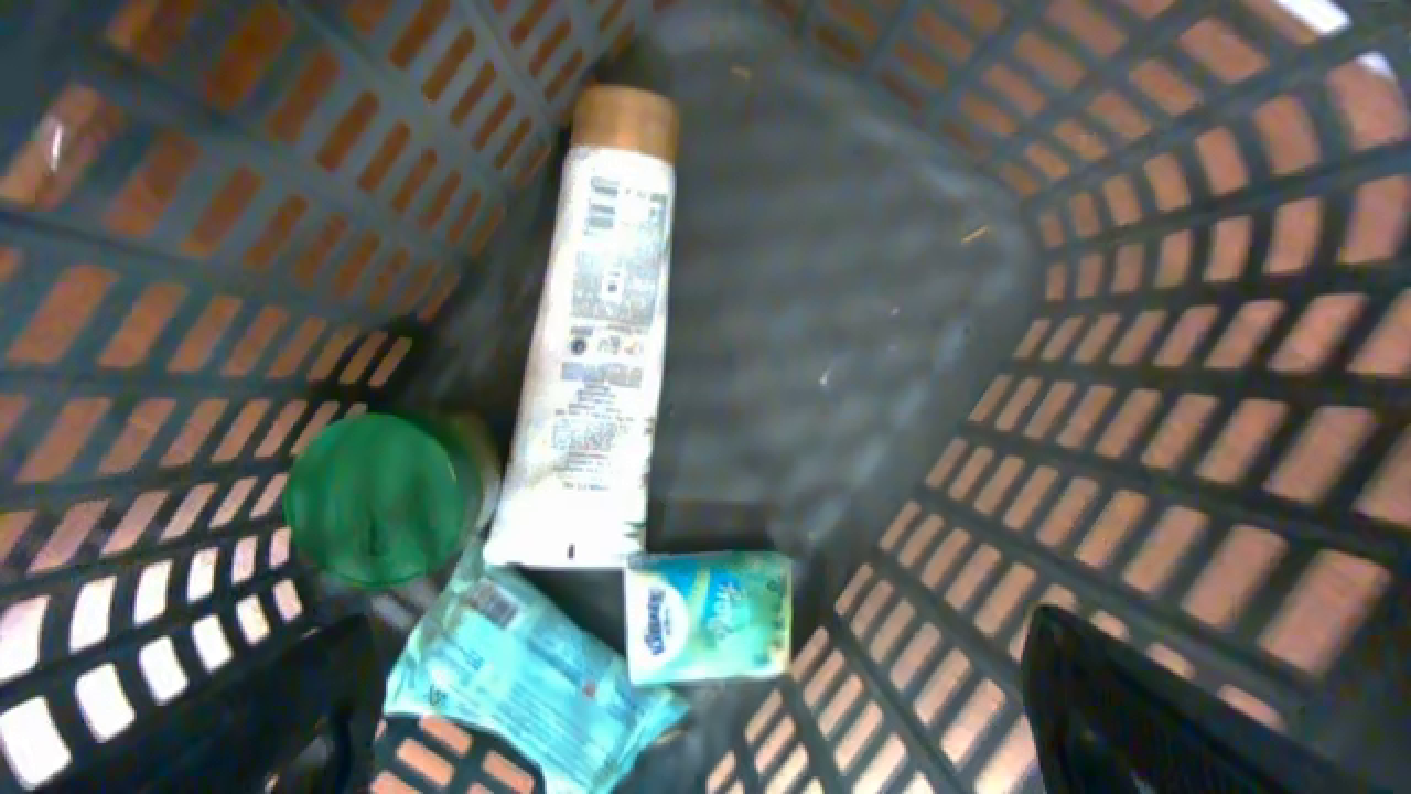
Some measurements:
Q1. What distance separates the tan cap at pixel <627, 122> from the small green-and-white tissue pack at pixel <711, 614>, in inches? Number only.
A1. 8.5

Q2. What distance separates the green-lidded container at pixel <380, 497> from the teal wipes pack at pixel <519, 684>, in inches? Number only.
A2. 4.2

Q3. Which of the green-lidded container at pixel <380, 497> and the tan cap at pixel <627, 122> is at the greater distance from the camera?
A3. tan cap

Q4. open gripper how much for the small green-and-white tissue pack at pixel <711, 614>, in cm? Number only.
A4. 7.5

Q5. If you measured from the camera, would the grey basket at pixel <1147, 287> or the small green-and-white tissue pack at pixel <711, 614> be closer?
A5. grey basket

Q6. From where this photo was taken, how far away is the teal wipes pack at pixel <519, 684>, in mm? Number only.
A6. 308

